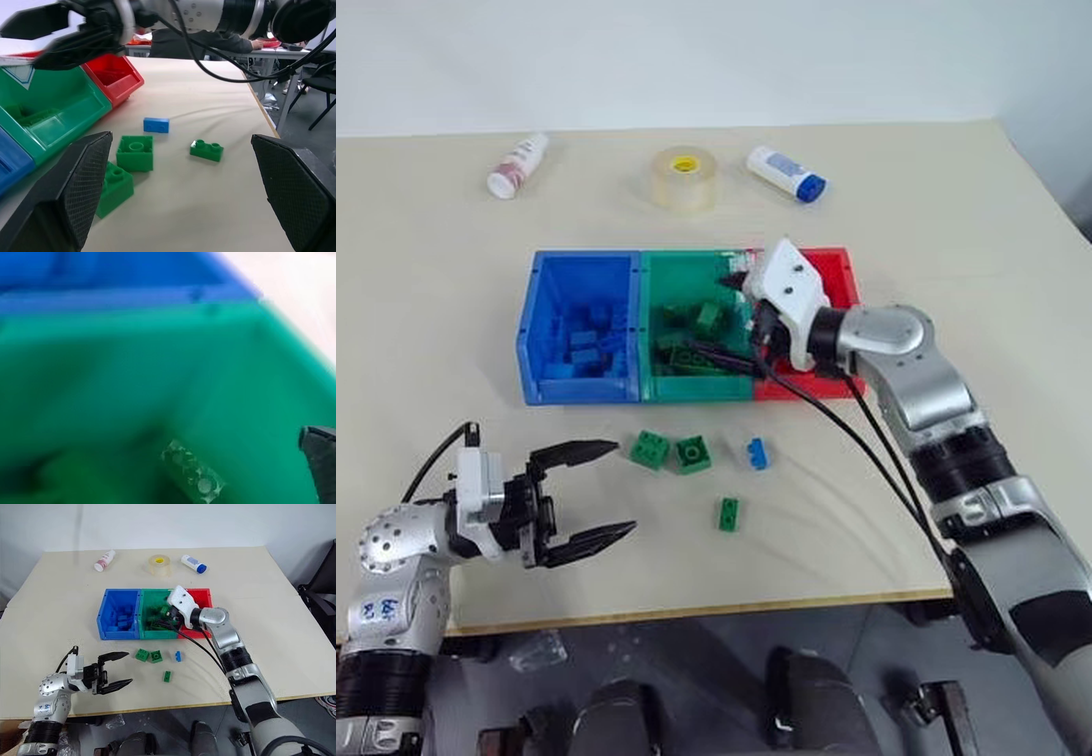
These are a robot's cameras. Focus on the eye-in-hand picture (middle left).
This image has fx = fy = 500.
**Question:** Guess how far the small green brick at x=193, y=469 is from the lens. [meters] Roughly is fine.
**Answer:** 0.23 m

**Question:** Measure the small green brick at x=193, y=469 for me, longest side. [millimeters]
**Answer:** 32 mm

